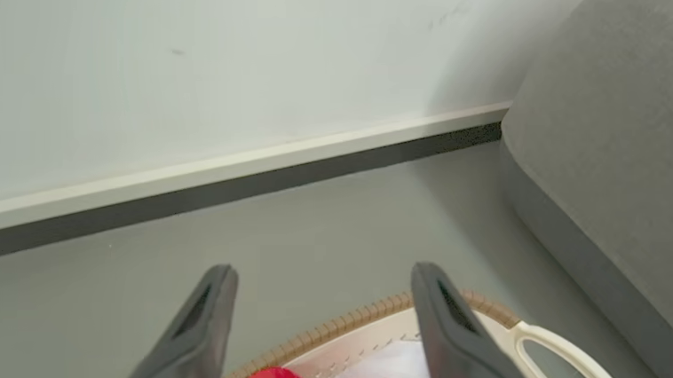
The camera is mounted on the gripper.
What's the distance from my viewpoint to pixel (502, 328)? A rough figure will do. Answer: Approximately 31 cm.
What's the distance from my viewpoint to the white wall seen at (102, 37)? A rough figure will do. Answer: Approximately 35 cm.
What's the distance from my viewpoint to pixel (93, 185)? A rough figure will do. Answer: Approximately 43 cm.
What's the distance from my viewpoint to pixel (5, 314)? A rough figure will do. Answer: Approximately 39 cm.
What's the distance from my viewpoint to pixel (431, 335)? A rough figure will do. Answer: Approximately 9 cm.
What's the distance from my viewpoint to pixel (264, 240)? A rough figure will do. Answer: Approximately 51 cm.
